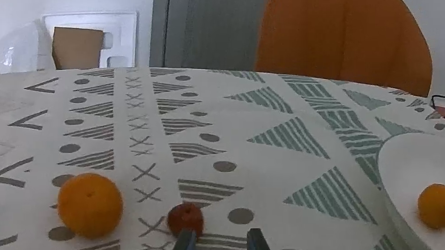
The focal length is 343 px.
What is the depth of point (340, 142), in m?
0.34
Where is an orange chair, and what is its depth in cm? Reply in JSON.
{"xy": [342, 28], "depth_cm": 72.3}
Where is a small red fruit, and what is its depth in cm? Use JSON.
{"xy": [184, 219], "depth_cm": 21.1}
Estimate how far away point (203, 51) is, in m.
1.63
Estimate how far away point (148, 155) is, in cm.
27.5
